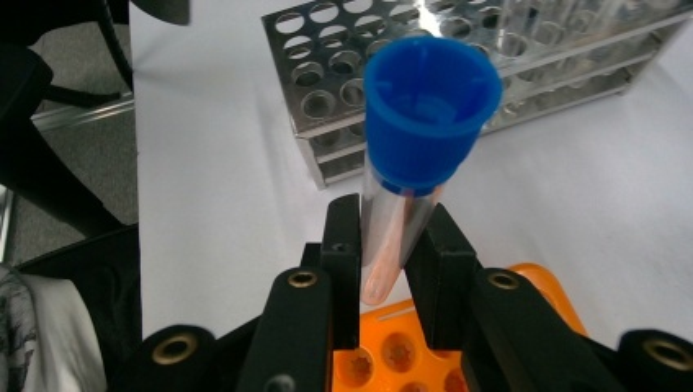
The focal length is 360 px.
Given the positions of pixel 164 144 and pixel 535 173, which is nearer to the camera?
pixel 535 173

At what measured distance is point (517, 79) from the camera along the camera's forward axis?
225 millimetres

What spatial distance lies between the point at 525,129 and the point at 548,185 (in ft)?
0.154

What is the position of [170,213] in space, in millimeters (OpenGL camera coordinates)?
(-133, -13, -268)

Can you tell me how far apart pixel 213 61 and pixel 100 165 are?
104.3 centimetres

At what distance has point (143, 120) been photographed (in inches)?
12.13

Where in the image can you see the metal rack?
[482,40]

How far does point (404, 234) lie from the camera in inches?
2.73

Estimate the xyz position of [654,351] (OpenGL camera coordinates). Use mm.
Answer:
(46, -24, -53)

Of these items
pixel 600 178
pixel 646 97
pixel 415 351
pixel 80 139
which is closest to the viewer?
pixel 415 351

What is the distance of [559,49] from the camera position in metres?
0.201

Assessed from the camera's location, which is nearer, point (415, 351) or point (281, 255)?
point (415, 351)

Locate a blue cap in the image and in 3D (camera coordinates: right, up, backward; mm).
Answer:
[430, 111], at (12, 12, -51)

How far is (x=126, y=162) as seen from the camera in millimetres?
1124

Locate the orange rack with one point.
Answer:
(543, 288)

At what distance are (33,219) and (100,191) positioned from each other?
0.225 meters

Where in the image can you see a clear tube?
[406, 203]

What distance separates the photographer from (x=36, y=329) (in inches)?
12.48

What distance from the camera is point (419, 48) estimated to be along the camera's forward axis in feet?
0.153

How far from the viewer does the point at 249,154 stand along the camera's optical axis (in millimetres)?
282

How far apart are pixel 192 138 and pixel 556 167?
28.1cm
